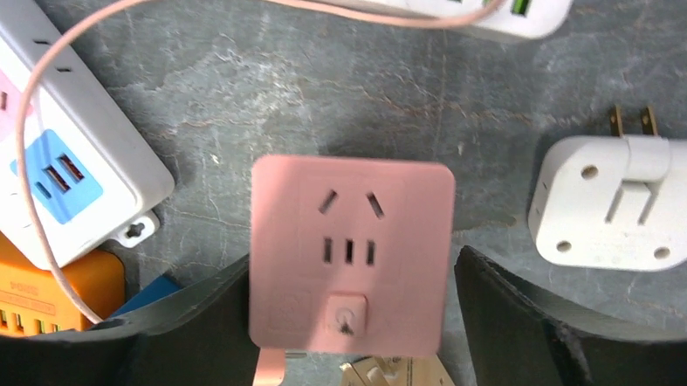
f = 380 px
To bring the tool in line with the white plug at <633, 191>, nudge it right.
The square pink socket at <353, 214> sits 0.05 m from the gripper's fingertips.
